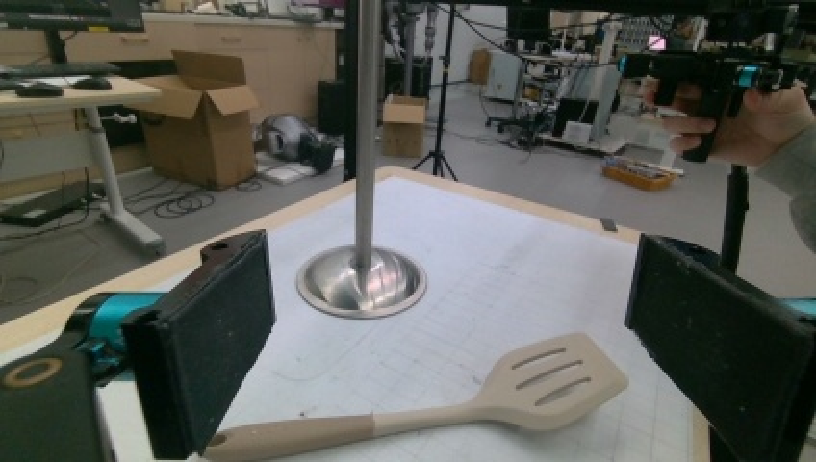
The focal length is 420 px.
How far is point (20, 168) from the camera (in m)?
1.50
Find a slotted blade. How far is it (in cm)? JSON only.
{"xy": [553, 380], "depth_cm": 32.0}
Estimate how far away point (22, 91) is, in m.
1.19
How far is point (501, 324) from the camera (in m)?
0.43
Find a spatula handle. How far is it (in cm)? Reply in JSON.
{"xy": [258, 441], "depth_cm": 28.0}
